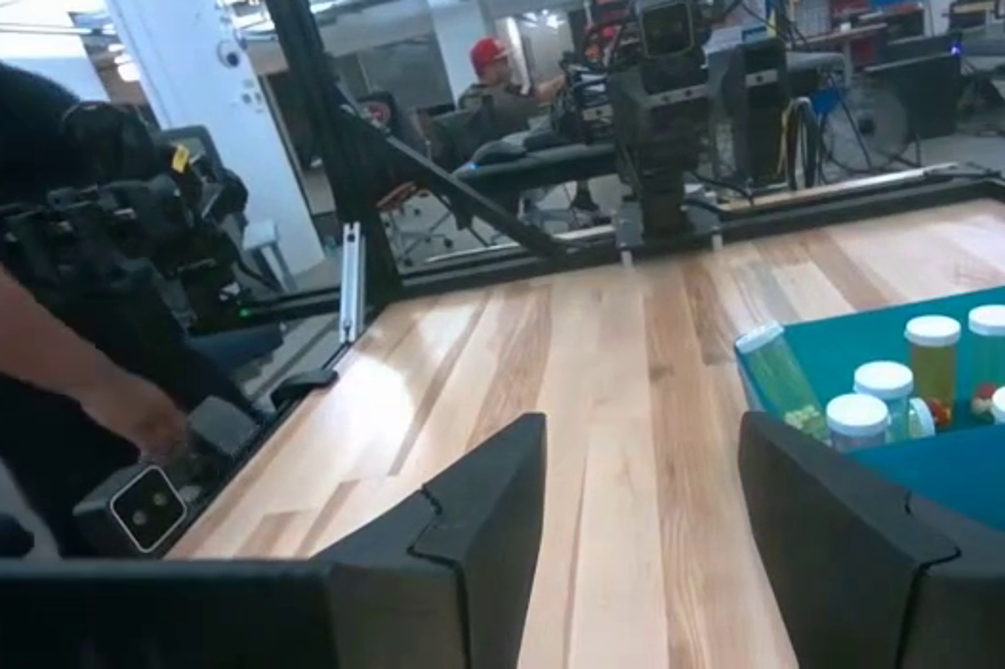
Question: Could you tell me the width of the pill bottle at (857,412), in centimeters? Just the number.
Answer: 2.6

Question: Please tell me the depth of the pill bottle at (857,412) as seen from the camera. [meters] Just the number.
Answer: 0.278

